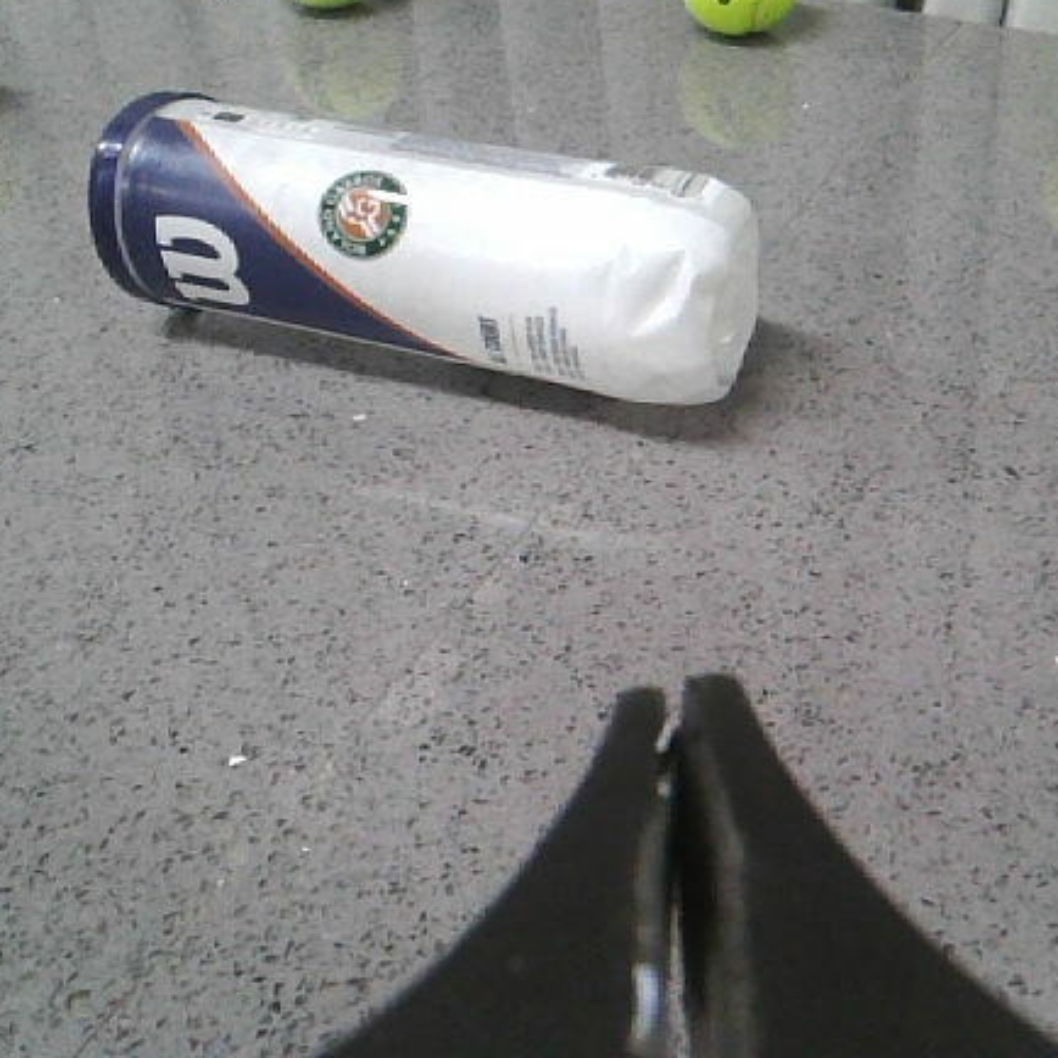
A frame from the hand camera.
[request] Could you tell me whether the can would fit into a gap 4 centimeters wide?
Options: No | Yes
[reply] No
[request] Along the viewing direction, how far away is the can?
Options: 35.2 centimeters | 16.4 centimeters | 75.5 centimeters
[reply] 35.2 centimeters
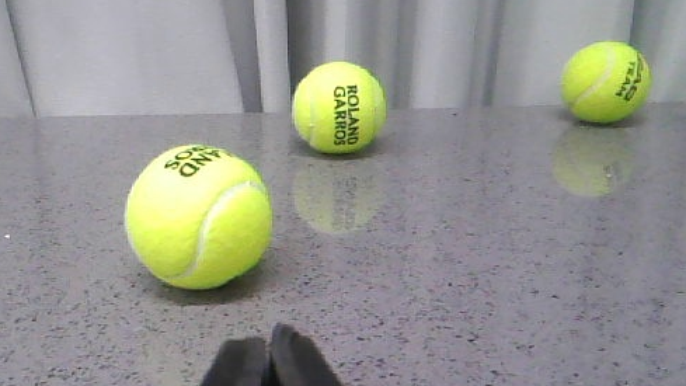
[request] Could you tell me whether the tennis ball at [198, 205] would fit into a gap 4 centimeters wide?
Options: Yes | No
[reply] No
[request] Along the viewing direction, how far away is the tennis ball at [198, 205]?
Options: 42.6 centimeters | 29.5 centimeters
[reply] 29.5 centimeters
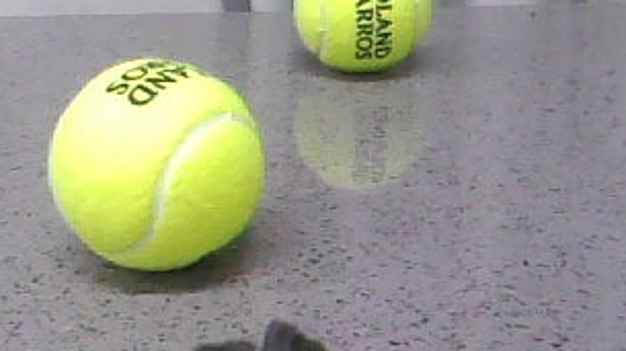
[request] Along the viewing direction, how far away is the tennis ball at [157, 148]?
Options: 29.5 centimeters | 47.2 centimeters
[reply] 29.5 centimeters
